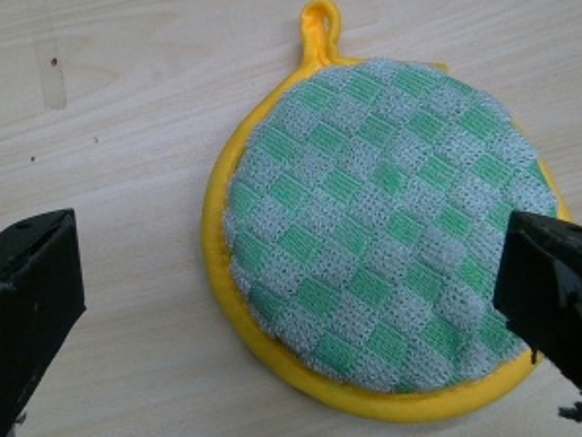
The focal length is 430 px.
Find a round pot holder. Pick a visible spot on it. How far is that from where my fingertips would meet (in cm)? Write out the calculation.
Where the fingertips would meet: pixel (287, 226), depth ≈ 11.2 cm
Round pot holder: pixel (377, 171), depth ≈ 13.5 cm
Ahead = object depth − fingertip depth = 13.5 − 11.2 = 2.3 cm
Right of the fingertips ≈ 3.1 cm
Down from the fingertips ≈ -1.6 cm
Straight-line distance = √(ahead² + right² + down²) = √(2.3² + 3.1² + (-1.6)²) = 4.2 cm
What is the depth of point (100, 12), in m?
0.186
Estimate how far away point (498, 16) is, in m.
0.178
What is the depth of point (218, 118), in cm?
17.1
